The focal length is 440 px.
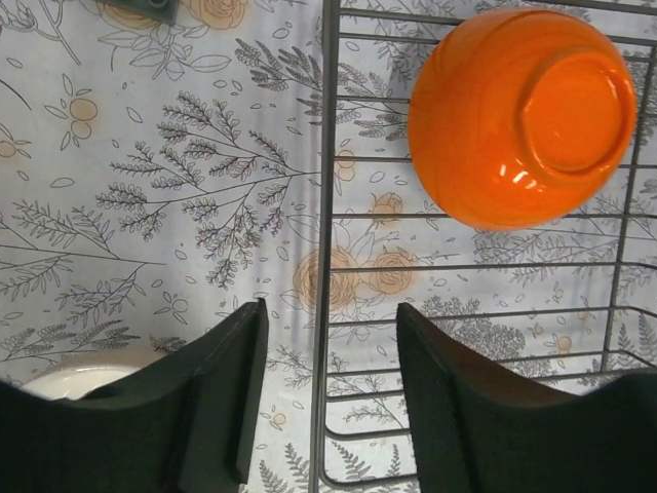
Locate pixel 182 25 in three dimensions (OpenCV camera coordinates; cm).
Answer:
(-7.5, -11.3, 22.6)

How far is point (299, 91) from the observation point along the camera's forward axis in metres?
0.242

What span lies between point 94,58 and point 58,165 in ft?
0.189

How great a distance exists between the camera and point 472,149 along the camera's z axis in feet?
0.660

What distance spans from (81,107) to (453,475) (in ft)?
0.775

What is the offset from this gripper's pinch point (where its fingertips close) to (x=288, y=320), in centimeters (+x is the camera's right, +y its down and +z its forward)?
(-2.4, 2.4, 11.6)

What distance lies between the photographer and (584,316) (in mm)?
305

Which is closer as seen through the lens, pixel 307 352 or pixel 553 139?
pixel 553 139

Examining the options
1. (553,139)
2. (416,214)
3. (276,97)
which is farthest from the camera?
(416,214)

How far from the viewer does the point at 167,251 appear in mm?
244

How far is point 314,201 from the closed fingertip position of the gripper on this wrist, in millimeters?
116

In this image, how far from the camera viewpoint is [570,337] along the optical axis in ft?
1.002

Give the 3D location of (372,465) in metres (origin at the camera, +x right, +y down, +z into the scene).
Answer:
(0.029, 0.147, 0.294)

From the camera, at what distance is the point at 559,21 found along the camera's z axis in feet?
0.640

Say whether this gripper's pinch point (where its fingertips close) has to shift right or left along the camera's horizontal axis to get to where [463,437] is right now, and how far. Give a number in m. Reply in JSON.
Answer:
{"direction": "right", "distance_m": 0.021}

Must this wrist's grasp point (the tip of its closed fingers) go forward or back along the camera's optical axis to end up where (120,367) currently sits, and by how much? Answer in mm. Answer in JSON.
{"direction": "forward", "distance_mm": 46}

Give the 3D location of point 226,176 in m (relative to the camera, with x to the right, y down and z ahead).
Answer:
(-0.056, -0.039, 0.243)

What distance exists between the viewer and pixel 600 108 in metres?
0.193

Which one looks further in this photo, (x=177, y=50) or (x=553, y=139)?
(x=177, y=50)

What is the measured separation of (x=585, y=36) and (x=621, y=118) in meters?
0.040

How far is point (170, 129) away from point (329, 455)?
22.1 cm

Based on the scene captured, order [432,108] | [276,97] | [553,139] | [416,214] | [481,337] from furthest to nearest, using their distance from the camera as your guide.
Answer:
1. [481,337]
2. [416,214]
3. [276,97]
4. [432,108]
5. [553,139]

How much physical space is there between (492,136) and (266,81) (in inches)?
4.78

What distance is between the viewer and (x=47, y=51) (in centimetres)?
21.7

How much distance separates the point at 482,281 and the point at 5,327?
278 mm

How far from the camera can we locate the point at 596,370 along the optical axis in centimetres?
31.6

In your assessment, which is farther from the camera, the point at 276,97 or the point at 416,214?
the point at 416,214
